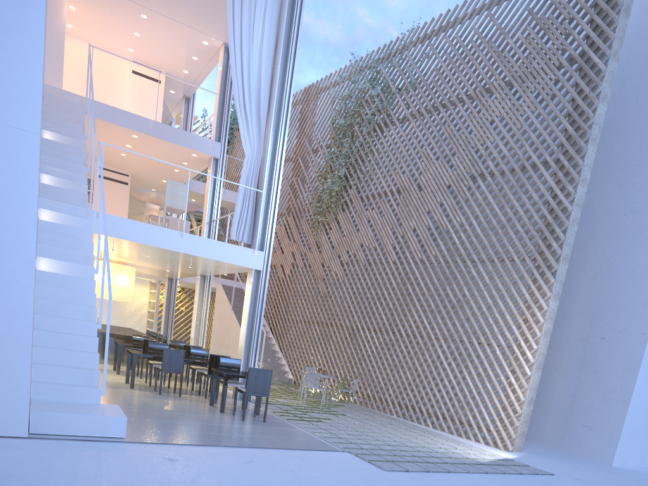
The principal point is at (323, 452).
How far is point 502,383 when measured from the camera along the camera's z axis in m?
4.76

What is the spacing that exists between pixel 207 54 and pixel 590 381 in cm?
574

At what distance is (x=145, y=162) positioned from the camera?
22.4ft

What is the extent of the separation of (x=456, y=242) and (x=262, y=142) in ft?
6.70

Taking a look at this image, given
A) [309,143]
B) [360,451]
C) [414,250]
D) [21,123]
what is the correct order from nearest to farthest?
[21,123], [360,451], [414,250], [309,143]

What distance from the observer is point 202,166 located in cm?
653

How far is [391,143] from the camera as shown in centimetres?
591

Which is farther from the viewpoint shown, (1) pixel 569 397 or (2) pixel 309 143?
(2) pixel 309 143

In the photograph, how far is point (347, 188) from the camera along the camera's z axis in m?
6.56

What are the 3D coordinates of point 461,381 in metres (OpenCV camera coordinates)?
(1.34, -0.69, 5.08)

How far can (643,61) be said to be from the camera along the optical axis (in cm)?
474

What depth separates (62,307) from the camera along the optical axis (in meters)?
3.38

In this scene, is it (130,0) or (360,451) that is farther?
(130,0)

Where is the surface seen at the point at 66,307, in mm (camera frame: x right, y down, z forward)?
(-1679, -941, 3390)

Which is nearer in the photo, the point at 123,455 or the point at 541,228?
the point at 123,455

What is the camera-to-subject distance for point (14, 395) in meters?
2.52

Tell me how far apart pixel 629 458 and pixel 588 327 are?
1330mm

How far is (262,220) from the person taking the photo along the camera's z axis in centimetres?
478

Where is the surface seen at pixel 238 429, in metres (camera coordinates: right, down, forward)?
(-0.59, -0.16, 3.63)

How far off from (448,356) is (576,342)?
1.29m

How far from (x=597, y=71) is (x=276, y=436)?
3838 millimetres

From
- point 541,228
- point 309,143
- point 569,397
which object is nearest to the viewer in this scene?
point 541,228

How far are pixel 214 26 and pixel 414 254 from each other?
10.6 ft
